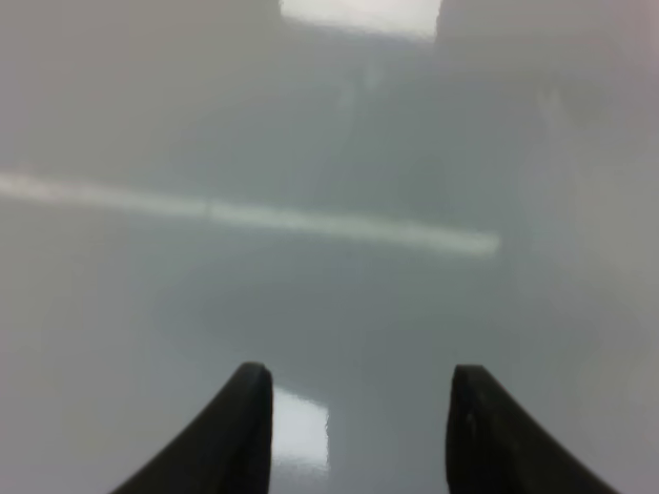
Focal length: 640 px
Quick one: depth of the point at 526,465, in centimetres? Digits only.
8.6

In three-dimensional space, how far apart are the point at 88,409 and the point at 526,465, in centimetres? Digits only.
23.0

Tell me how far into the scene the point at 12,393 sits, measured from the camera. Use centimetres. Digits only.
27.5

